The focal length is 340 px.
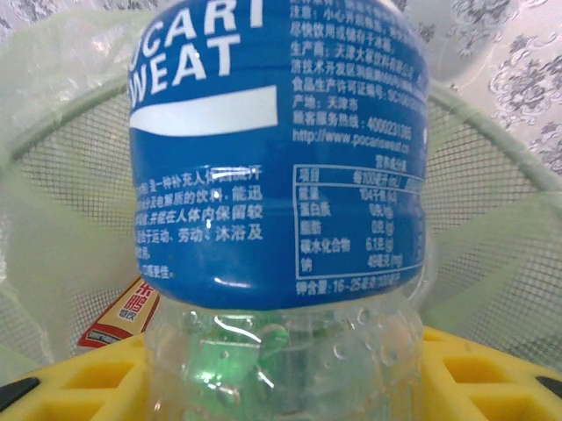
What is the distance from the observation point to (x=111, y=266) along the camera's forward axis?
0.227 m

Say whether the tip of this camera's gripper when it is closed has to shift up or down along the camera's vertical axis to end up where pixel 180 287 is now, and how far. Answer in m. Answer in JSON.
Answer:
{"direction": "up", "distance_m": 0.021}

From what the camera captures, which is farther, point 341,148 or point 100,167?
point 100,167

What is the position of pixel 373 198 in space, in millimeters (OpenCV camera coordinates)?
(18, -2, 66)

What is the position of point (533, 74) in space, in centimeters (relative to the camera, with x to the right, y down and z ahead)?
(18.8, -10.2, 25.3)

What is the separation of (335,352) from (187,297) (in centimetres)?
2.9

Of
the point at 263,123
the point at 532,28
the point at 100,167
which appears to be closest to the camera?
the point at 263,123

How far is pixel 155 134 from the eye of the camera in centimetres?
6.6

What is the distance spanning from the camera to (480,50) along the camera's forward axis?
0.824 feet

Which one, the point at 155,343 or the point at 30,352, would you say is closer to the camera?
the point at 155,343

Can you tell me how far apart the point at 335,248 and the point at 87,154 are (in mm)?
176

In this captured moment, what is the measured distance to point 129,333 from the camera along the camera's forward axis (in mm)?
196

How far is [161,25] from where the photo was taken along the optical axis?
0.065 meters

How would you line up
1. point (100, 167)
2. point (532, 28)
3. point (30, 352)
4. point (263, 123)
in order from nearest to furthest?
point (263, 123) → point (30, 352) → point (100, 167) → point (532, 28)

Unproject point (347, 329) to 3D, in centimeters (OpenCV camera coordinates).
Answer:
(1.2, 2.2, 6.4)

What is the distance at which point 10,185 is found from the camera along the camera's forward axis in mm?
154

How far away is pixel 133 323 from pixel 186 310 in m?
0.160

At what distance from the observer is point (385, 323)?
0.069 metres

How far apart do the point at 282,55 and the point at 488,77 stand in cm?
27.4

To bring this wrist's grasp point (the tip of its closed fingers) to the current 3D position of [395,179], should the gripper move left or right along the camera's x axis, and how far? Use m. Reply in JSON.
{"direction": "right", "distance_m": 0.022}

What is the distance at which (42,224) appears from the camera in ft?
0.561

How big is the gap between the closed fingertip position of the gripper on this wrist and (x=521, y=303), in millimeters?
119

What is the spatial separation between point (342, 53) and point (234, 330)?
0.053 m

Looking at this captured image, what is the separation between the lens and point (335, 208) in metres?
0.062

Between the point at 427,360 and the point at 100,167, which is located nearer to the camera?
the point at 427,360

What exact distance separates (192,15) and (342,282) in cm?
5.6

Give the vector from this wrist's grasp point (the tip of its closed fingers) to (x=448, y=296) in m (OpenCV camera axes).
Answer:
(0.097, 0.015, 0.107)
